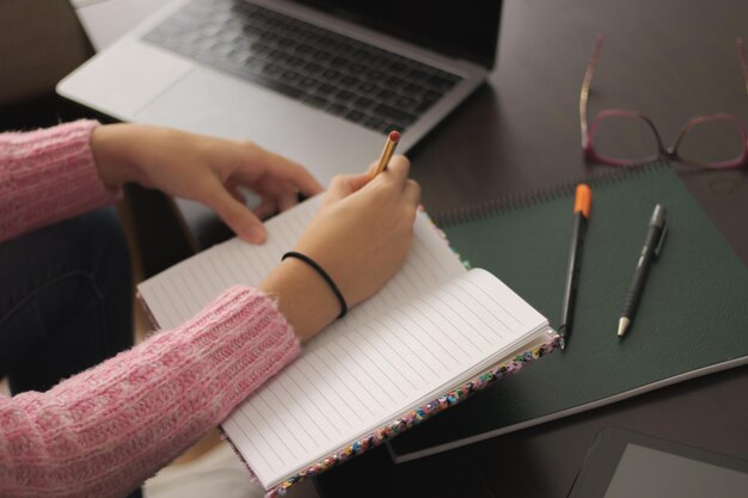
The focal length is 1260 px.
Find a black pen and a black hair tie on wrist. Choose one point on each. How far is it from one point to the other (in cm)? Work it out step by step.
Black pen: pixel (575, 259), depth ~ 74.5 cm
Black hair tie on wrist: pixel (322, 275), depth ~ 71.8 cm
Gap across the image ~ 14.9 cm
Depth gap = 74.5 - 71.8 = 2.7 cm
Distance = sqrt(gap across the image**2 + depth gap**2) = sqrt(14.9**2 + 2.7**2) = 15.1 cm
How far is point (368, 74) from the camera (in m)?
0.902
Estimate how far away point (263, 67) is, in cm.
92.7
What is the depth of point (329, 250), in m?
0.726
